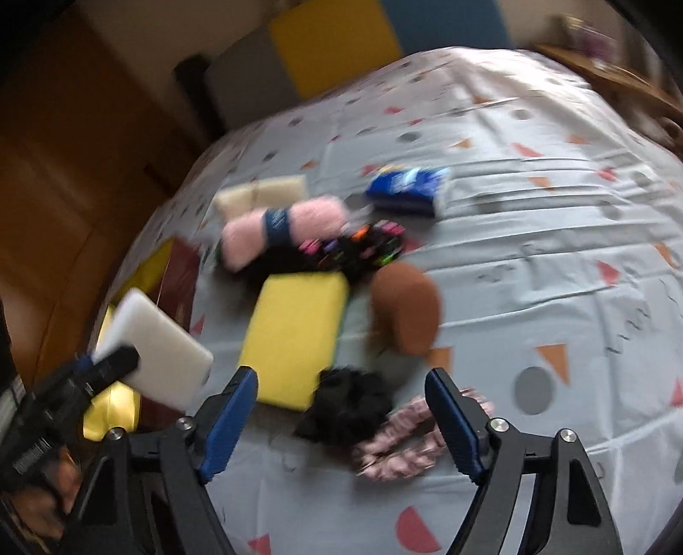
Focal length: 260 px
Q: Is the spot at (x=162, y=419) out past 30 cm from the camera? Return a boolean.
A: false
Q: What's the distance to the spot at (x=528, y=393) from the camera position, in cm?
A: approximately 12.2 cm
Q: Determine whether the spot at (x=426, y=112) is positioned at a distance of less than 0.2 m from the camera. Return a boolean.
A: false
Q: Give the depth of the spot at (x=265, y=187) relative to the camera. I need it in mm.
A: approximately 276 mm
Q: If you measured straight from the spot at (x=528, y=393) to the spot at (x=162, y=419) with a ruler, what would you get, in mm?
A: approximately 298 mm
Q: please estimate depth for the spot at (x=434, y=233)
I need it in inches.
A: approximately 8.6 in
